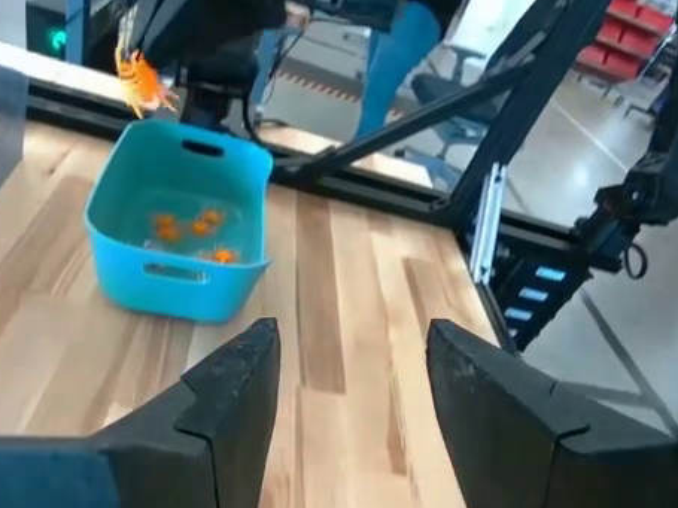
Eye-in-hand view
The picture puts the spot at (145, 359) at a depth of 0.36m.
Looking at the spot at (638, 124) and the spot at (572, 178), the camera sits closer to the spot at (572, 178).
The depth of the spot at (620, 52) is 4.70m.
